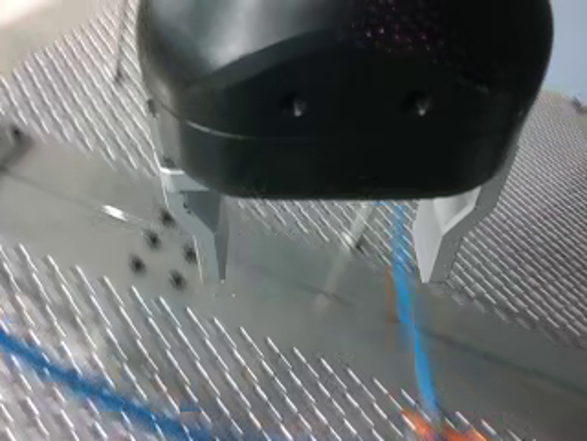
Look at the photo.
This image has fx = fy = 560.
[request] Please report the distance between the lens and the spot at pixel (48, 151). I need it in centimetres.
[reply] 46.9 cm
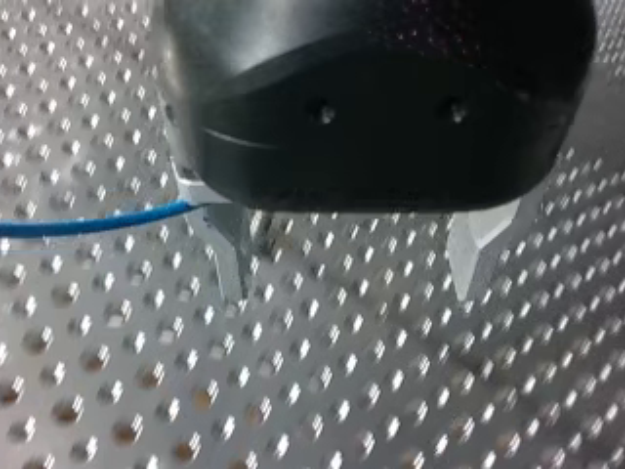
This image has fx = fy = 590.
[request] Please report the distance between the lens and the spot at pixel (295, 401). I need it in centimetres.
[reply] 22.0 cm
